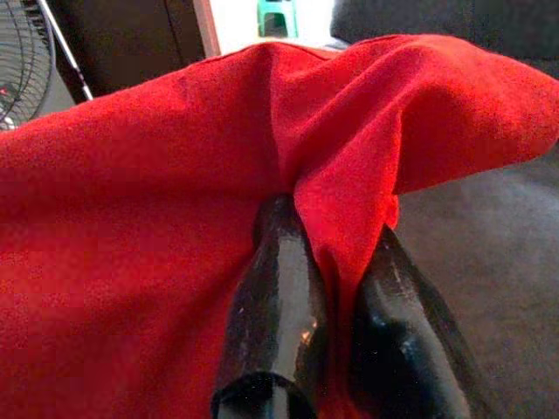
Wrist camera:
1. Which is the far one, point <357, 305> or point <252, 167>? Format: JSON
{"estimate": "point <252, 167>"}
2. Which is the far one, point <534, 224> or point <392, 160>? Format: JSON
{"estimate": "point <534, 224>"}
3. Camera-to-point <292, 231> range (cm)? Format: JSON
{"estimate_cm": 6.6}
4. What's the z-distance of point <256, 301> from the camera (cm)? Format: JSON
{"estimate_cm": 5.5}
